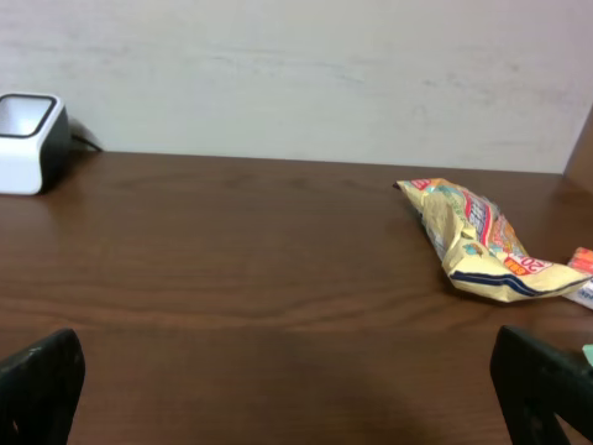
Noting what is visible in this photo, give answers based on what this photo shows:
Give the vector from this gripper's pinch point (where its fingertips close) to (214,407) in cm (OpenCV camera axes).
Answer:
(-5.0, 8.5, 16.2)

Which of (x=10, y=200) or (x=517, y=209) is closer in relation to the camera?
(x=10, y=200)

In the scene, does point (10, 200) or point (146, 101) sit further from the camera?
point (146, 101)

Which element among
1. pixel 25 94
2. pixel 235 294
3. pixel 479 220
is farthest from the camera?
pixel 25 94

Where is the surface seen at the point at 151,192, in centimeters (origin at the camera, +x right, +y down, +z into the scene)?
(-17.3, -3.6, 47.2)

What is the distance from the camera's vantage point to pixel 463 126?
1.986 ft

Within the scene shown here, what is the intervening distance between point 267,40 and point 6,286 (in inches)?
15.50

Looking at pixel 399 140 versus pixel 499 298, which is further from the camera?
pixel 399 140

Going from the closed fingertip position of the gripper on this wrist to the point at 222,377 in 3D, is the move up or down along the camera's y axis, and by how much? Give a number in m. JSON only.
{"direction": "down", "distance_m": 0.073}

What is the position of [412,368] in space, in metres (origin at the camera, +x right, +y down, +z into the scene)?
(0.085, 0.108, 0.299)

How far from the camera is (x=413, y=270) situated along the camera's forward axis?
15.81 inches

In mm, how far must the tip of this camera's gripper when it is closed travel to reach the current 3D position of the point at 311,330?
232

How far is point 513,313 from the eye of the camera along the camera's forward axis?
361mm

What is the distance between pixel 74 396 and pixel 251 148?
51.0cm

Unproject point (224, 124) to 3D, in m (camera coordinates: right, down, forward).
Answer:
(-0.101, -0.137, 0.555)

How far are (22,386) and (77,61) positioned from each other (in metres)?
0.53

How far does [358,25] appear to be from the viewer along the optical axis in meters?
0.51

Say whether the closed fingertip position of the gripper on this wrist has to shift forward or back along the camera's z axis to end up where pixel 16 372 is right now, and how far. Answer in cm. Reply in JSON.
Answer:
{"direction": "back", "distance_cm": 2.1}

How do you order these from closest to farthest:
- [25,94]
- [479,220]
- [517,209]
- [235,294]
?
[235,294] < [479,220] < [25,94] < [517,209]

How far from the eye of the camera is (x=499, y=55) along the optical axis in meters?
0.56

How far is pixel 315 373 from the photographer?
0.29 metres

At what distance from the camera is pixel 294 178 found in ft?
1.78

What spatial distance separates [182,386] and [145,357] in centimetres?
3.7

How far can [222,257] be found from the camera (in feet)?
1.26

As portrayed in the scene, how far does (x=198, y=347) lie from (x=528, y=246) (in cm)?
38.0

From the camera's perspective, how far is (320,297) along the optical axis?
35.3 centimetres

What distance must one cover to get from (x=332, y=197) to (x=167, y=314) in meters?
0.27
